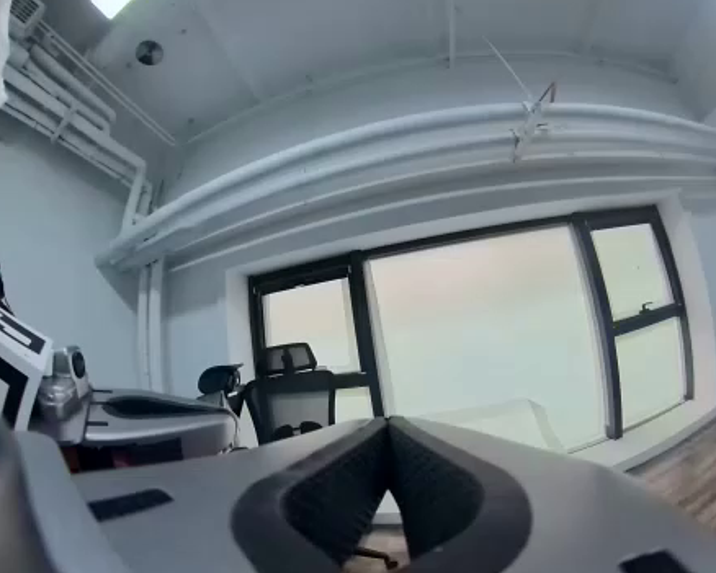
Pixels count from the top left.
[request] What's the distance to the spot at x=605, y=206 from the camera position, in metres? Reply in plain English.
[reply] From the viewpoint of this photo, the spot at x=605, y=206 is 1.269 m away.
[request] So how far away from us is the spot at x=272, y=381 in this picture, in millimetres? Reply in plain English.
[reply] The range from the camera to the spot at x=272, y=381 is 1336 mm.
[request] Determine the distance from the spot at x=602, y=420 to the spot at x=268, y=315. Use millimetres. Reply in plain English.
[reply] The Euclidean distance from the spot at x=602, y=420 to the spot at x=268, y=315 measures 2690 mm.
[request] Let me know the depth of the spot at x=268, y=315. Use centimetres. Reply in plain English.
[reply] Measured from the camera, the spot at x=268, y=315 is 196.1 cm away.
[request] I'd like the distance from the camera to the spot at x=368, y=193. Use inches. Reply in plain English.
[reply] Relative to the camera, the spot at x=368, y=193 sits at a depth of 59.8 in.
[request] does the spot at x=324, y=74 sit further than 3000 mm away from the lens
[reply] Nope.
